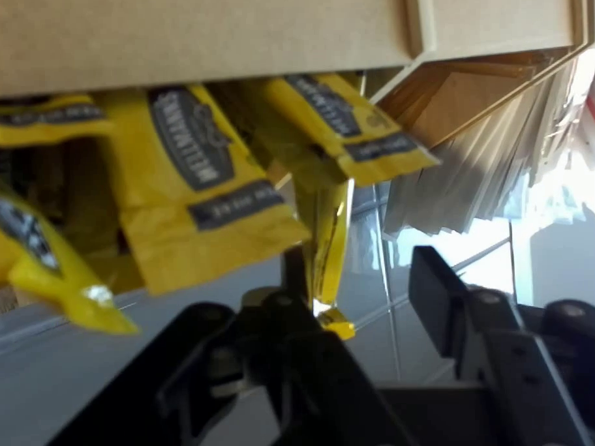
Edge to edge, how wide is the yellow sachet @ (x=208, y=222)? (in cm)
=> Roughly 2.6 centimeters.
